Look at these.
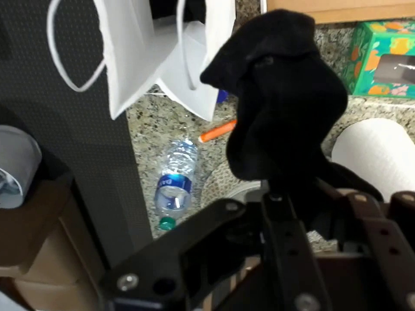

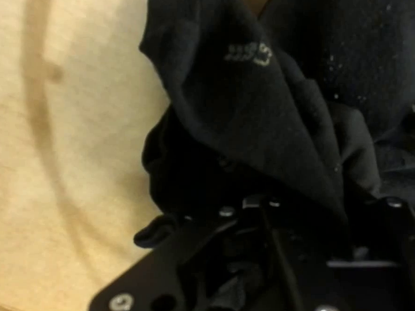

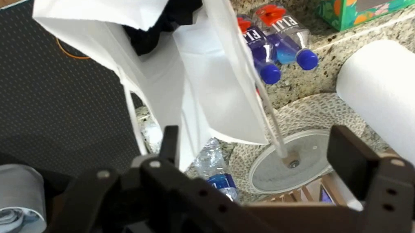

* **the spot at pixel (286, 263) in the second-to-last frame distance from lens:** 0.08 metres
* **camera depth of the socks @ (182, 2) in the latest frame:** 0.45 metres
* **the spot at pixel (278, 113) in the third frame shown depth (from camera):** 0.64 metres
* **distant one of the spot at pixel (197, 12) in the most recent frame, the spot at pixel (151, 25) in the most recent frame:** the spot at pixel (197, 12) in the most recent frame
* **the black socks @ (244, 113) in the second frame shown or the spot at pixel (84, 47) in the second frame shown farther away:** the spot at pixel (84, 47) in the second frame shown
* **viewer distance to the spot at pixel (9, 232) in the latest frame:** 1.60 metres
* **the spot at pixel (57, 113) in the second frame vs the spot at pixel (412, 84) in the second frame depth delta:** 0.04 metres
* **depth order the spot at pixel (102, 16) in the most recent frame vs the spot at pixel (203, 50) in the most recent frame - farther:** the spot at pixel (203, 50) in the most recent frame
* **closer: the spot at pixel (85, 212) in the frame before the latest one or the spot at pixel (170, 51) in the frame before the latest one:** the spot at pixel (170, 51) in the frame before the latest one
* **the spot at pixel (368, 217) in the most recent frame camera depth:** 0.08 metres
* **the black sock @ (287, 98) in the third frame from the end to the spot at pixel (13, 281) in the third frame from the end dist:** 2.55 metres
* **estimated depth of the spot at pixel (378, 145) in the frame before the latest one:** 0.16 metres
